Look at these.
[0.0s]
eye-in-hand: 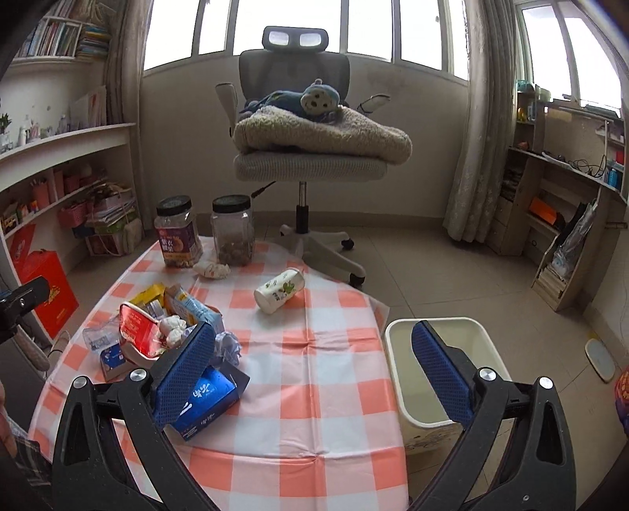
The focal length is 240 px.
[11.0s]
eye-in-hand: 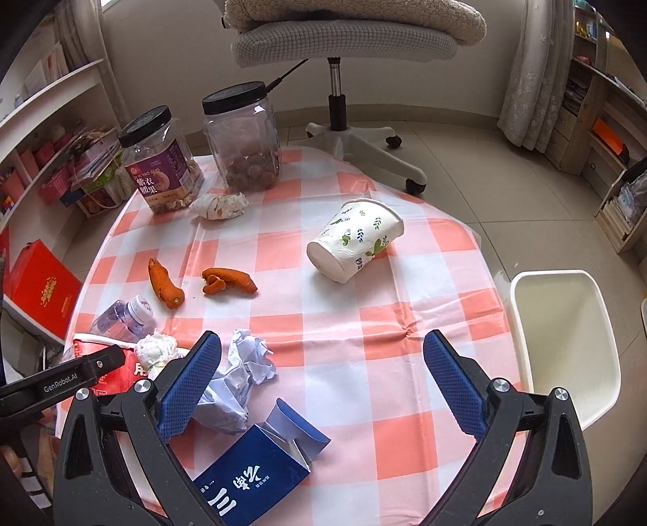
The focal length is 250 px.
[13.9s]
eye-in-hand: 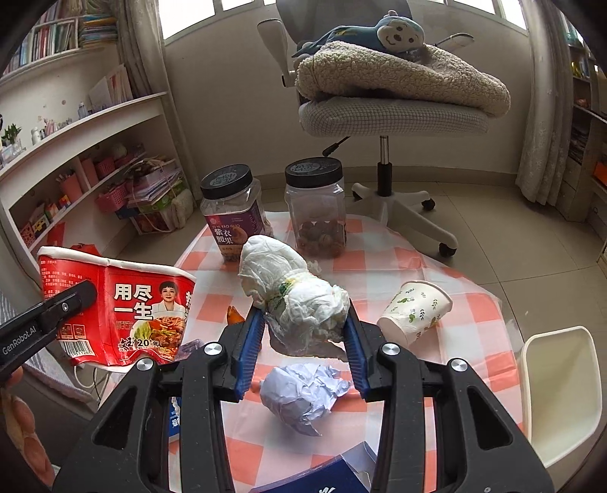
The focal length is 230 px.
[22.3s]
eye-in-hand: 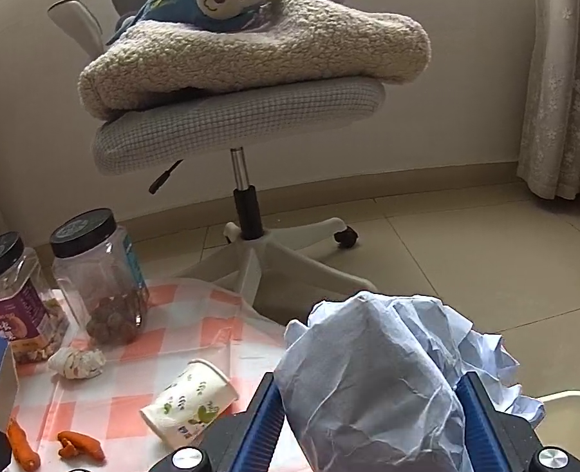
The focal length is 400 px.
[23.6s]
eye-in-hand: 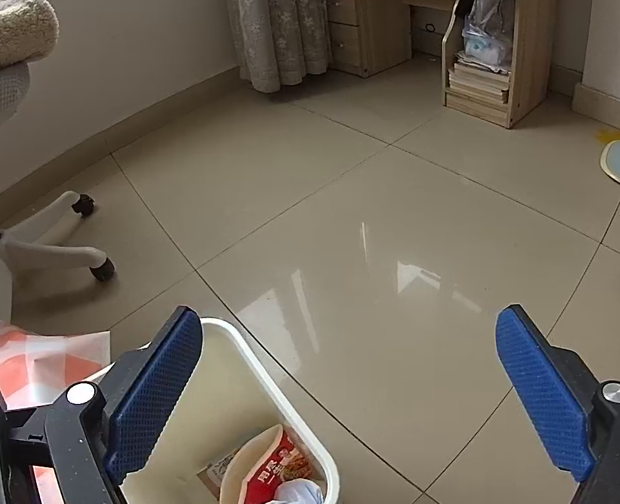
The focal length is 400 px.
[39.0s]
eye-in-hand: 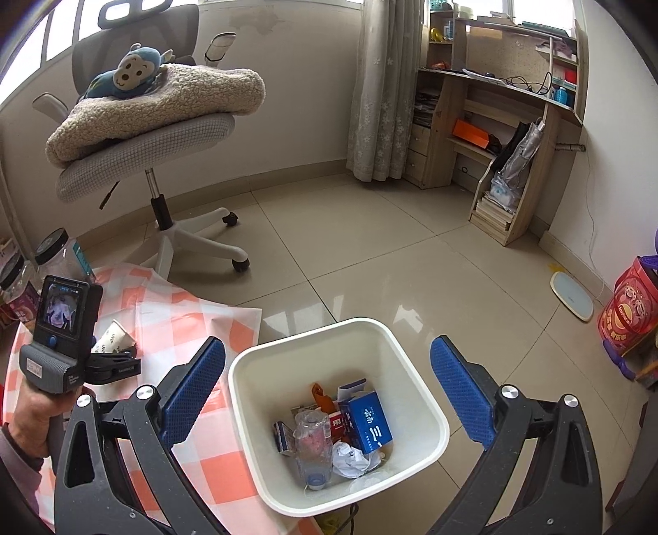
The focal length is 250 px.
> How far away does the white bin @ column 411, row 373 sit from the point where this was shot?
11.4 inches
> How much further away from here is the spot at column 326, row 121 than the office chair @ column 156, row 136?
34.2 inches
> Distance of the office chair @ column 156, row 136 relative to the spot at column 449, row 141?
56.1 inches
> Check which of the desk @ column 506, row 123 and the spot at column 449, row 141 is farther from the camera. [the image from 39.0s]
the spot at column 449, row 141
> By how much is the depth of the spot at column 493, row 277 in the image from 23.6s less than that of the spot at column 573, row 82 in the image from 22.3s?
10.9 inches
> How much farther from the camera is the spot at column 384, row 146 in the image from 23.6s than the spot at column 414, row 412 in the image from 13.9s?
38.1 inches
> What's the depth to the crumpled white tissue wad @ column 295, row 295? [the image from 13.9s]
3.8 inches
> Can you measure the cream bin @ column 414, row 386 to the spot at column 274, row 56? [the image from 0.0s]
53.6 inches
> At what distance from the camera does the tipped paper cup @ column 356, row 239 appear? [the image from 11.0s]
9.0 inches
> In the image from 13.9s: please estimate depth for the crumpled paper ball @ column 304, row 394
7.2 inches
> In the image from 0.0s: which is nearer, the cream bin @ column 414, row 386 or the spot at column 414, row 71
the cream bin @ column 414, row 386
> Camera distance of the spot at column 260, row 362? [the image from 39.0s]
12.5 inches
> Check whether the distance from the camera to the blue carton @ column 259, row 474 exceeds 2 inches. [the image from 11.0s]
yep
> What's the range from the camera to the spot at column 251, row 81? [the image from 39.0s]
17.5 inches
